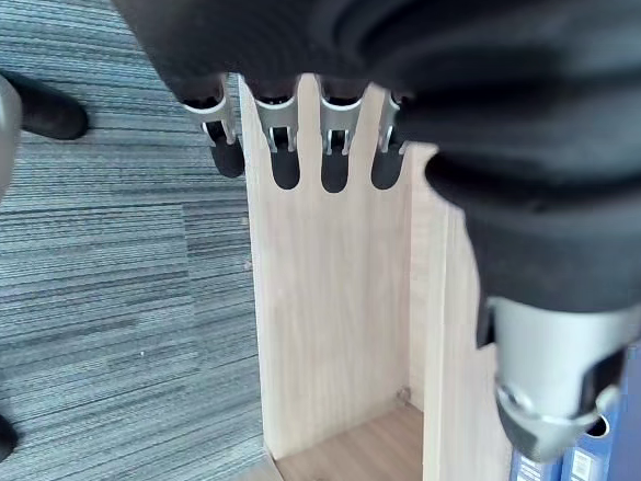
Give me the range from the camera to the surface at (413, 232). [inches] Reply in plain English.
The surface at (413, 232) sits 27.9 inches from the camera.
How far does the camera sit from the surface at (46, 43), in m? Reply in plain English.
The surface at (46, 43) sits 0.455 metres from the camera.
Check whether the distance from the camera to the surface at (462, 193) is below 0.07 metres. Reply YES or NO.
YES
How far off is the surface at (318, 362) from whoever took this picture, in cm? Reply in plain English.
The surface at (318, 362) appears at a camera distance of 66.3 centimetres.
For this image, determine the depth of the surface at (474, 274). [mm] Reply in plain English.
The distance between the lens and the surface at (474, 274) is 267 millimetres.
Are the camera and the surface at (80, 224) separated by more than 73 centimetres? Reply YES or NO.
NO
